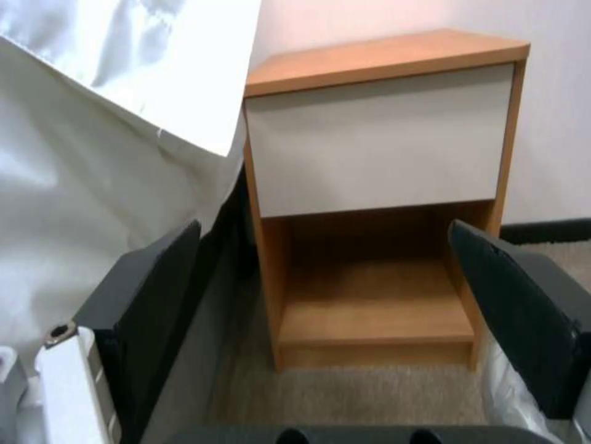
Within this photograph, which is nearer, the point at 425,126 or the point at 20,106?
the point at 20,106

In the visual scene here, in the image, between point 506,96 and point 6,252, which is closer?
point 6,252

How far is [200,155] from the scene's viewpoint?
11.00 inches

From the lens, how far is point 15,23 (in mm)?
141

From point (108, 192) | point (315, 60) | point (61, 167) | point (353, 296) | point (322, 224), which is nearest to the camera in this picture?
point (61, 167)

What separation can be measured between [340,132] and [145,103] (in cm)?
30.3

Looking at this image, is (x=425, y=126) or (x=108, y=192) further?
(x=425, y=126)

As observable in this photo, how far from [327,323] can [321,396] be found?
0.342 ft

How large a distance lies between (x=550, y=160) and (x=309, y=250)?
61.8cm

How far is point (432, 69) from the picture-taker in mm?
371

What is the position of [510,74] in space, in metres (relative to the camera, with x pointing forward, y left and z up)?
(0.380, -0.274, 0.140)

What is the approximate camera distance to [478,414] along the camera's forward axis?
1.684 feet

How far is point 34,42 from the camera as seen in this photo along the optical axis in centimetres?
14.6

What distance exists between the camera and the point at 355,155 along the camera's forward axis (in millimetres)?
439

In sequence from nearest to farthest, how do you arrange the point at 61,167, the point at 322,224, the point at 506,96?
the point at 61,167
the point at 506,96
the point at 322,224

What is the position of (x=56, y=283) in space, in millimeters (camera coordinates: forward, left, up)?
(176, 143, -28)

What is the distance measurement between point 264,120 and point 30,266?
0.316 meters

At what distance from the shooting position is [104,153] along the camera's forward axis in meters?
0.203

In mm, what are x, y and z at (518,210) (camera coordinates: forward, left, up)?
(785, -587, 18)

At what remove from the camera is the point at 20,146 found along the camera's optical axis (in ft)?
0.527

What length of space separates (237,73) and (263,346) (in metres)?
0.576

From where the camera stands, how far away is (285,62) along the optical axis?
53.9cm

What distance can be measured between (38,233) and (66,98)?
0.199 ft
